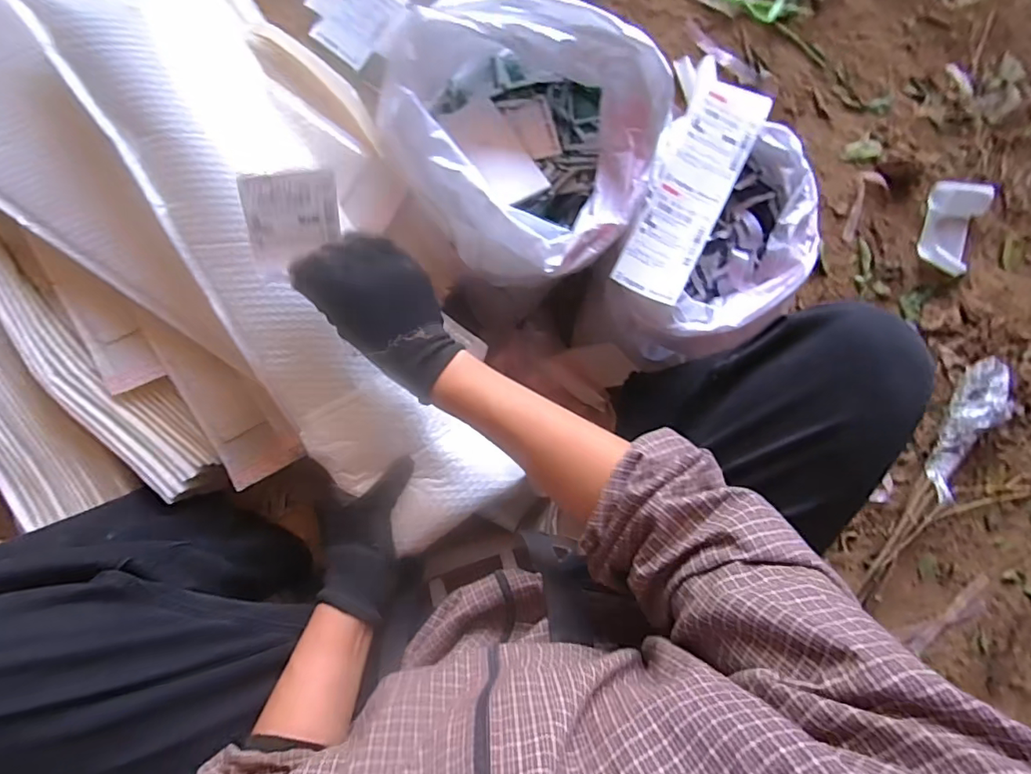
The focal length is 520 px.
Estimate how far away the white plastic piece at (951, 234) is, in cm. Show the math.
Edges: (981, 183), (946, 274)
Real size ≈ 15.9 cm
Size in the image = √((981 − 946)² + (274 − 183)²) = 97 px
Distance from the camera = focal length × real size / size in the image = 520 × 15.9 / 97 = 85.2 cm
